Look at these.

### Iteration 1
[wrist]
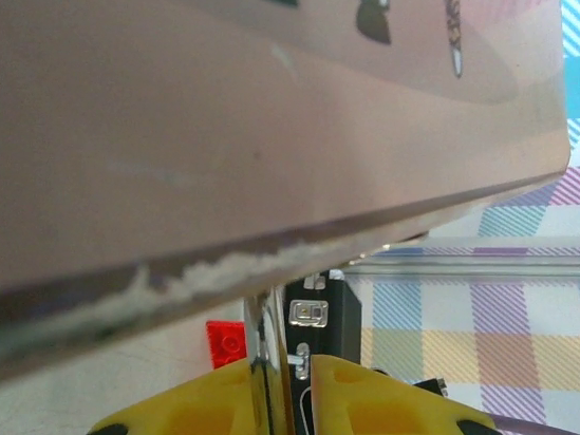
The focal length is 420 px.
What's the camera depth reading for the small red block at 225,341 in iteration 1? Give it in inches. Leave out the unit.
11

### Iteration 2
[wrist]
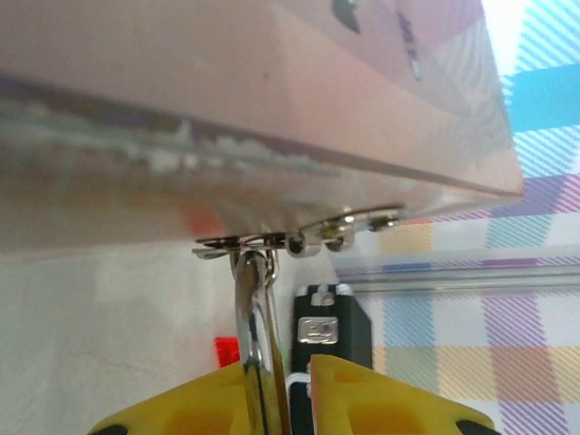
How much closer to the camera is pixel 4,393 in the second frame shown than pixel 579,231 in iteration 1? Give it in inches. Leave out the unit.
21
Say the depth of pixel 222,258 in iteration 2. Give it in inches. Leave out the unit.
12
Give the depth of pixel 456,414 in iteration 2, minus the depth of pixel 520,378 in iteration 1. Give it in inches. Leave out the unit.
-24
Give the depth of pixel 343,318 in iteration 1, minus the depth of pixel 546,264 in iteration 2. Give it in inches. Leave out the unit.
-11
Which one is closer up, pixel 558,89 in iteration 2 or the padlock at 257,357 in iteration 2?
padlock at 257,357 in iteration 2
